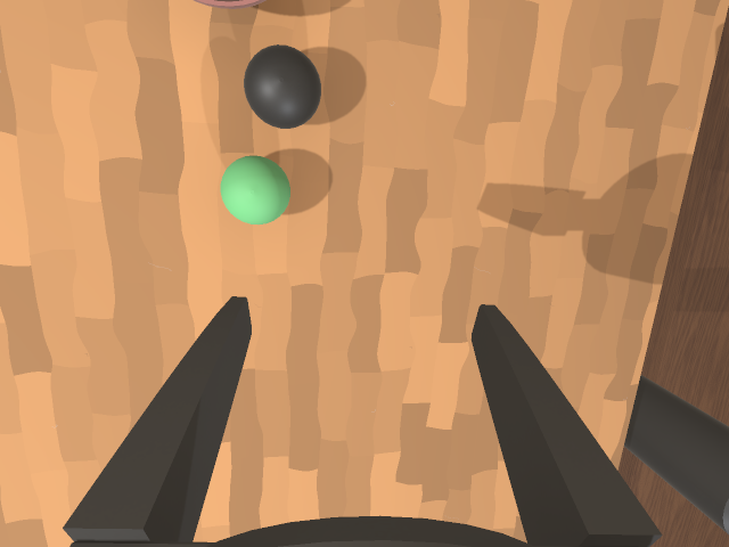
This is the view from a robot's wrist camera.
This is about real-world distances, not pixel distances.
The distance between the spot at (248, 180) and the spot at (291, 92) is 5.0 cm.
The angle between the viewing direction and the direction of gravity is 17 degrees.
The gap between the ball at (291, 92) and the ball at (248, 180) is 1.8 cm.
